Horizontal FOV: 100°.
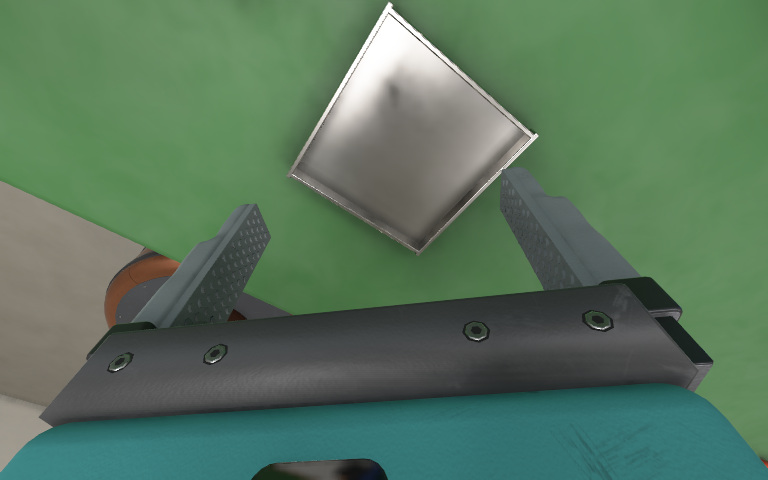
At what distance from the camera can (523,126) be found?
0.19m

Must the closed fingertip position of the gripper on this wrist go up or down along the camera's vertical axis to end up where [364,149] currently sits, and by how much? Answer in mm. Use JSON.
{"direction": "up", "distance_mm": 41}

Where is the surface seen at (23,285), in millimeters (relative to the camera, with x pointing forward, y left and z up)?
(1389, 1538, -194)

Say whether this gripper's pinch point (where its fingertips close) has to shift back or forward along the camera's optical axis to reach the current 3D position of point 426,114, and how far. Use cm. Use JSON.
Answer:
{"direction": "forward", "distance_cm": 4.1}

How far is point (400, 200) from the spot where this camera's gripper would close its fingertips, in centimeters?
7.7

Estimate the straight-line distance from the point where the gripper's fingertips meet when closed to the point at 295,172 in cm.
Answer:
8.4

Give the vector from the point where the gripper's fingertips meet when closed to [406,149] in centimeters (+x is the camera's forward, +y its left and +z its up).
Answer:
(5.4, -1.7, 4.1)

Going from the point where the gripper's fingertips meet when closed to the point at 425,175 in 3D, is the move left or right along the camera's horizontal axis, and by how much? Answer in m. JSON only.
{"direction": "right", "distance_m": 0.030}

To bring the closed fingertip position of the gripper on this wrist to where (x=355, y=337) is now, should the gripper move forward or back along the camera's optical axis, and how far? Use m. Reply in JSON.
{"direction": "back", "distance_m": 0.090}

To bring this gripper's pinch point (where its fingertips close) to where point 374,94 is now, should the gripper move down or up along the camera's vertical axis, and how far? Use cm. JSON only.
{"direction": "up", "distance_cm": 6.8}

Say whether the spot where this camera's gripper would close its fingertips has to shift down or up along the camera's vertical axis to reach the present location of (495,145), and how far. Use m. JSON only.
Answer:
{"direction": "up", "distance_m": 0.043}

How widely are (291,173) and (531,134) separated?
0.482 ft

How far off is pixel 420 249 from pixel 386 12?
14.5 centimetres

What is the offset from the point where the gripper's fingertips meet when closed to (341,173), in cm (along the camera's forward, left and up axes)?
(6.4, 2.5, 2.8)

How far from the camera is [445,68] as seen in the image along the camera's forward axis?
179 mm

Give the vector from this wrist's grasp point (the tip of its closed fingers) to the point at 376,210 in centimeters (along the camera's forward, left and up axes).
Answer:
(8.0, 0.2, 0.5)

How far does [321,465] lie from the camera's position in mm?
44

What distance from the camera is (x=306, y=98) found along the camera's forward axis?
0.637 feet

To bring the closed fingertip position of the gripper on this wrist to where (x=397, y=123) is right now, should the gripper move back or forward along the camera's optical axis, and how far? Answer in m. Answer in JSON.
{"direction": "forward", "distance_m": 0.045}

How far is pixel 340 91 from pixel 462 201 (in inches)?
4.12
